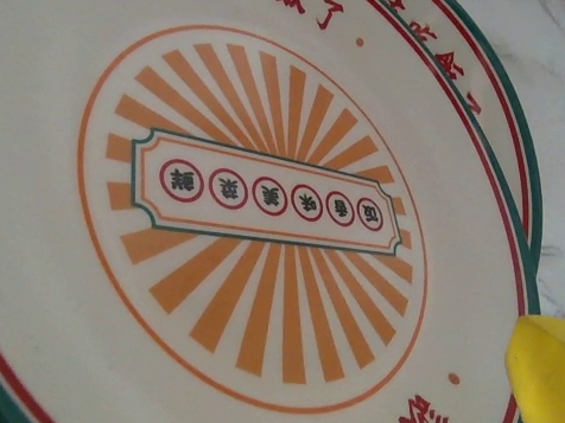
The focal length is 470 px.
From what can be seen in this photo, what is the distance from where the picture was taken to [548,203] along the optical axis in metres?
0.231

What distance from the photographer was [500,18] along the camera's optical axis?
0.247m

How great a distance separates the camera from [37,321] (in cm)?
7.9

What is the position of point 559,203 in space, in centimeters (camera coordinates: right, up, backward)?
(13.8, 0.4, -23.4)

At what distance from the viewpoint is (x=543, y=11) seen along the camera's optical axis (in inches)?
10.34

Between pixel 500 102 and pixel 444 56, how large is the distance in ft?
0.105

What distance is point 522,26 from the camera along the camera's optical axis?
0.829 feet

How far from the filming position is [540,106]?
244mm

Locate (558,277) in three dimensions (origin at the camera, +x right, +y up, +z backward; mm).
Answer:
(130, -31, -223)

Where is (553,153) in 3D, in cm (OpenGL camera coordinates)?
(14.0, 3.0, -24.0)

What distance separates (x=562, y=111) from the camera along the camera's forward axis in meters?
0.250

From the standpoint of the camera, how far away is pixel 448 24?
206mm

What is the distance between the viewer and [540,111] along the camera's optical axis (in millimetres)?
243
